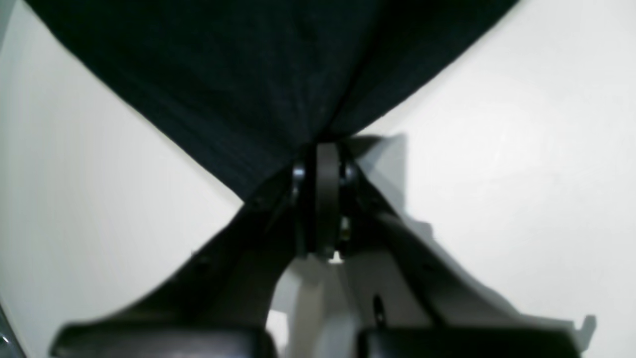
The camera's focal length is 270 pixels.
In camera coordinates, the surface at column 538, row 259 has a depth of 12.2 centimetres.
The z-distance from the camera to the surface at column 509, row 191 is 12.2 centimetres.
